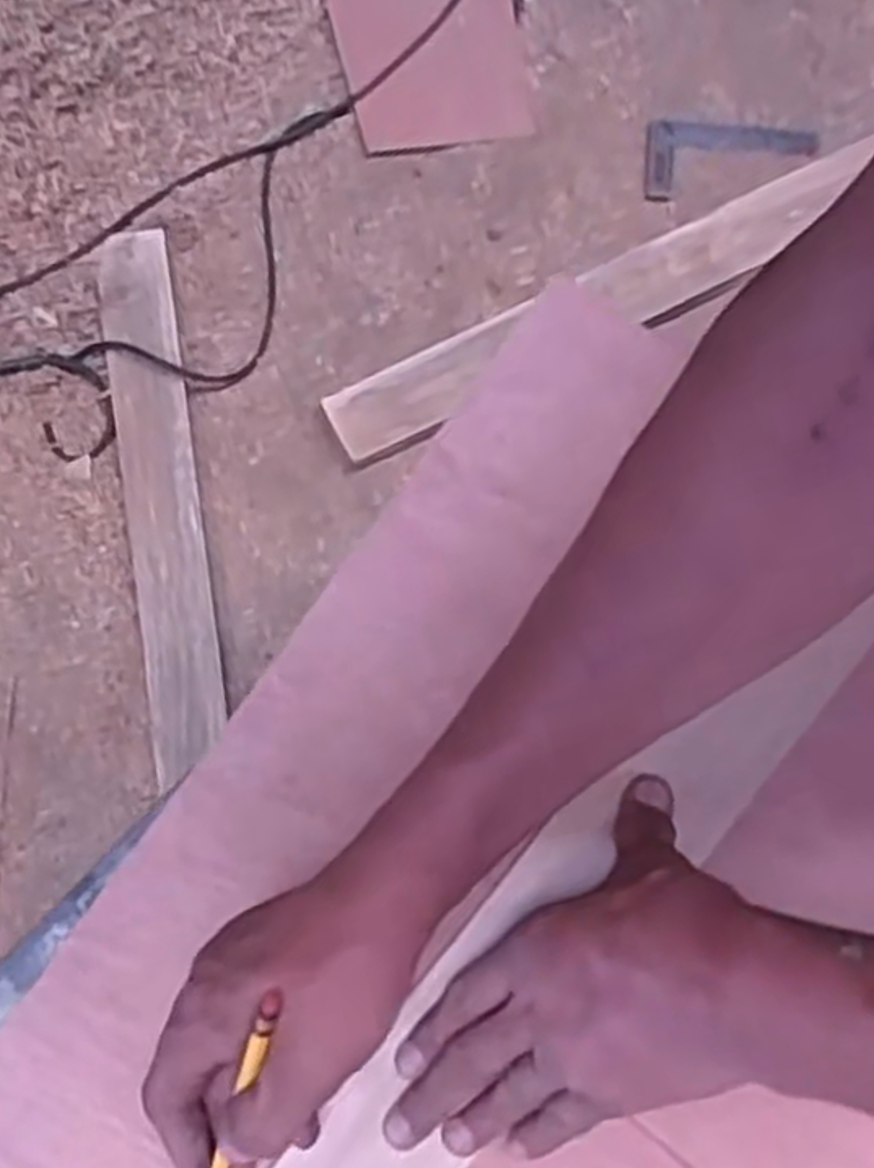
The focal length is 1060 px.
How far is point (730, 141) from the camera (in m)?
1.210
